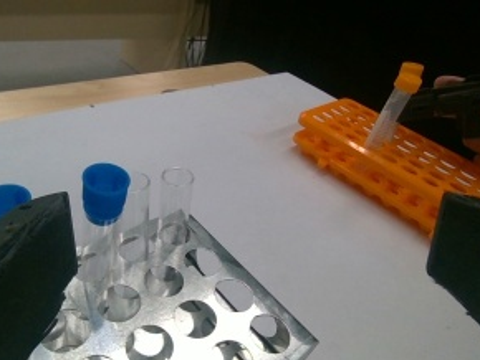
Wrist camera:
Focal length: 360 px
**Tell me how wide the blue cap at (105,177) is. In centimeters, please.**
1.4 centimetres.

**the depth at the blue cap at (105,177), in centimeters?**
12.8 centimetres.

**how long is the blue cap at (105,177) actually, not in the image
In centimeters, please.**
2.1 centimetres.

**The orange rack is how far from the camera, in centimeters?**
35.7 centimetres.

